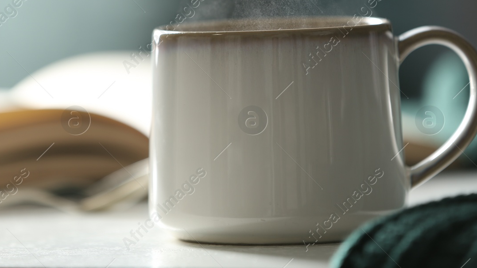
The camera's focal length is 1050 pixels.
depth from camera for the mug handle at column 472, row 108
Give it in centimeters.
37.6 cm
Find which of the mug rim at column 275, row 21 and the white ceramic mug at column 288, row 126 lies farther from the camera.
the mug rim
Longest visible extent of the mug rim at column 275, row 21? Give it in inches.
3.5 in
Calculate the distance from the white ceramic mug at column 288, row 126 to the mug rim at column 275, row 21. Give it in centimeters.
6.8 cm
